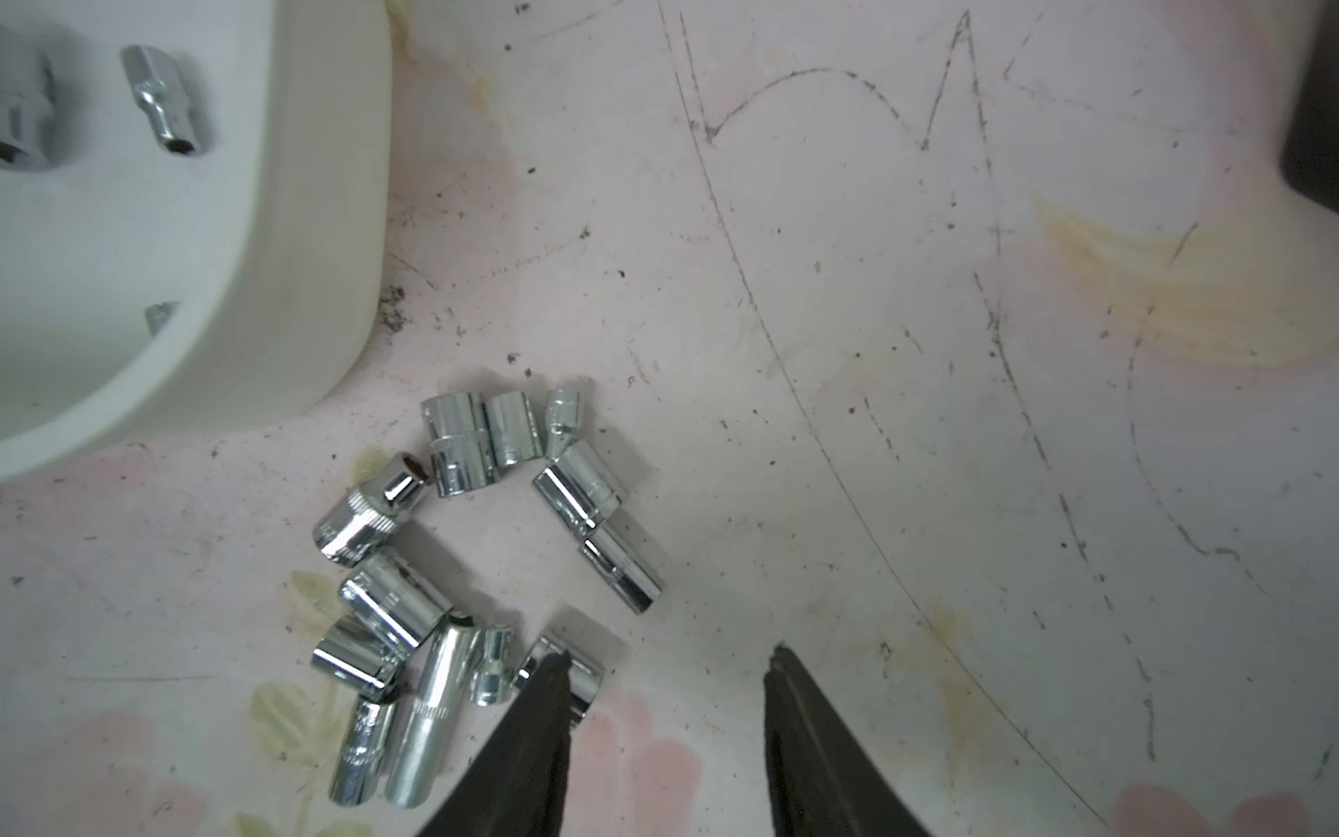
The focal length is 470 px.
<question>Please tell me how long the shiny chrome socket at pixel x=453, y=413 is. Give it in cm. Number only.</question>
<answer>2.5</answer>
